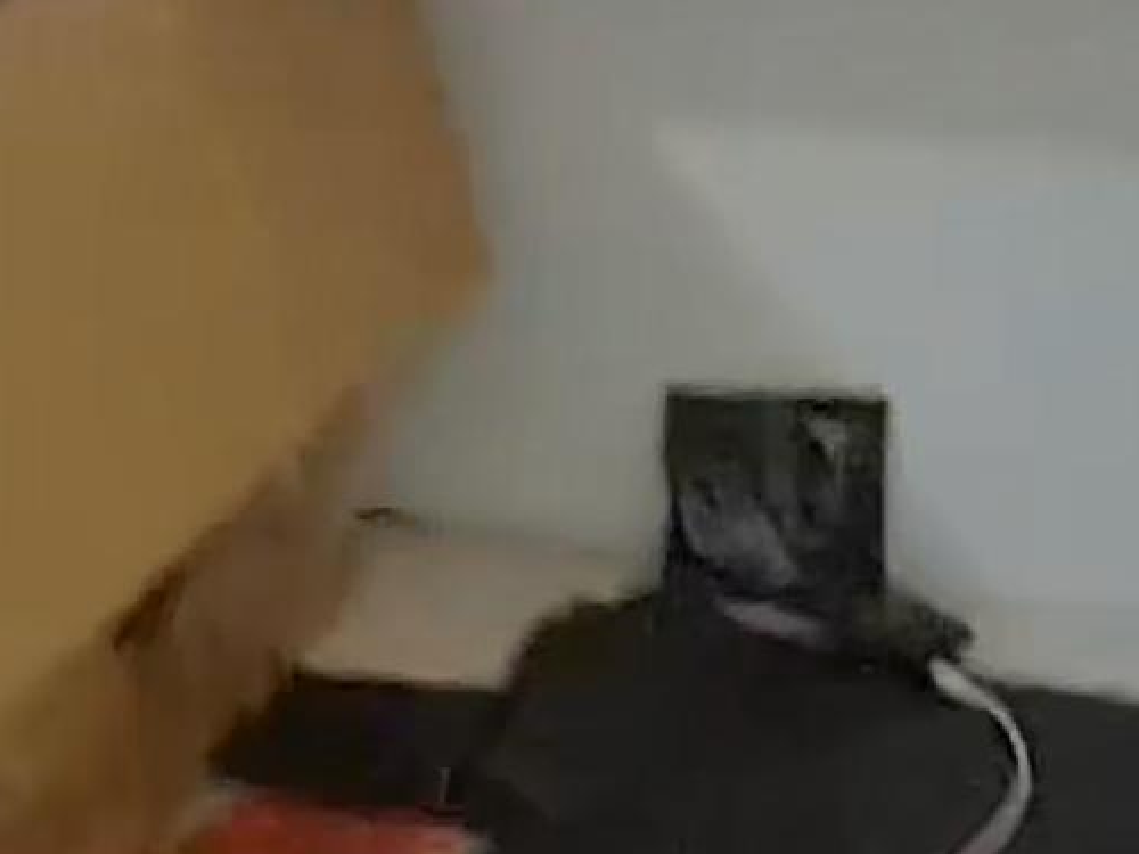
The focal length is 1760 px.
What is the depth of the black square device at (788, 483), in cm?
103.6
